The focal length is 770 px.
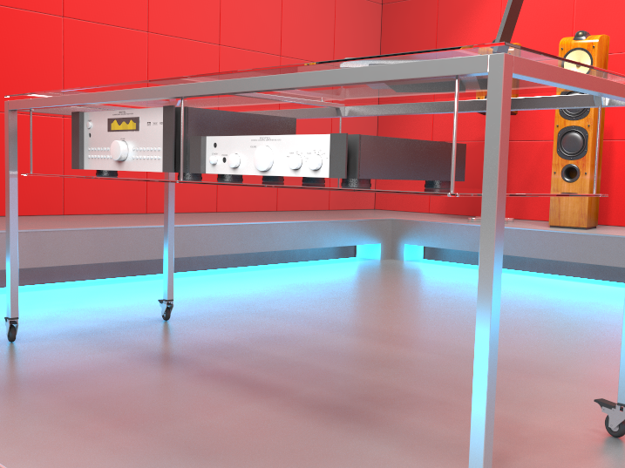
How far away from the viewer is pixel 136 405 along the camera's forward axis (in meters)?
1.64

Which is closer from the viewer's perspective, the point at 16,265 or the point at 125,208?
the point at 16,265

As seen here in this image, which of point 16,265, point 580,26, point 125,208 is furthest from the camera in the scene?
point 580,26

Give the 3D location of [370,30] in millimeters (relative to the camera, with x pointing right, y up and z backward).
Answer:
(416, 1471, -5600)

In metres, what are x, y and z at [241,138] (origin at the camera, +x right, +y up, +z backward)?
(-0.14, 0.19, -1.51)

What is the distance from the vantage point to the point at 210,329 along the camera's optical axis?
245cm

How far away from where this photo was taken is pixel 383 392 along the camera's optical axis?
1.79 meters

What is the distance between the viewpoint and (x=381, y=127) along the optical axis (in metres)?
5.72

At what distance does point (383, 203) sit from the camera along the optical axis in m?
5.73

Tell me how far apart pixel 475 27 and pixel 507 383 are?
146 inches

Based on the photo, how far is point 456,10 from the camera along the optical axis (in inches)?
206

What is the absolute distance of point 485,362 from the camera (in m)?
1.09

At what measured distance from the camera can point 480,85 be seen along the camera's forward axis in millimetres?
1526

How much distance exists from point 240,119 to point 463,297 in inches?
69.6

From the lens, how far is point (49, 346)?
7.11 feet

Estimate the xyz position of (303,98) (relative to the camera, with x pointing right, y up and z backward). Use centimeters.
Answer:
(-2, 33, -189)

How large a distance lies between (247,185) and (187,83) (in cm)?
33

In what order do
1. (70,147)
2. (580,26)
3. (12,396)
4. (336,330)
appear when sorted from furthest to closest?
1. (580,26)
2. (70,147)
3. (336,330)
4. (12,396)

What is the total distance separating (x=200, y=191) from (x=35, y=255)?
64.7 inches

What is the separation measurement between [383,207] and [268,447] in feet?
14.4

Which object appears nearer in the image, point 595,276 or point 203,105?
point 203,105

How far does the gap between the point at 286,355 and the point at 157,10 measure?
110 inches

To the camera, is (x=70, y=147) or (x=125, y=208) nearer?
(x=70, y=147)
